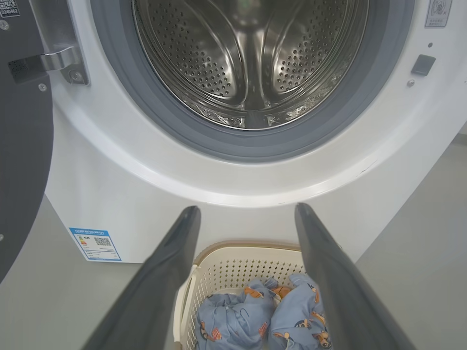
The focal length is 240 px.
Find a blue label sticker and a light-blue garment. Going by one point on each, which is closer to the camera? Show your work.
Blue label sticker: at (95, 242), depth ≈ 42.6 cm
Light-blue garment: at (233, 320), depth ≈ 35.8 cm
Depths: 35.8 < 42.6
Closer to the camera: light-blue garment
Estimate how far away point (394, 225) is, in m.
0.688
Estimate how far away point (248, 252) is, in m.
0.441
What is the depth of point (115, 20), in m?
0.225
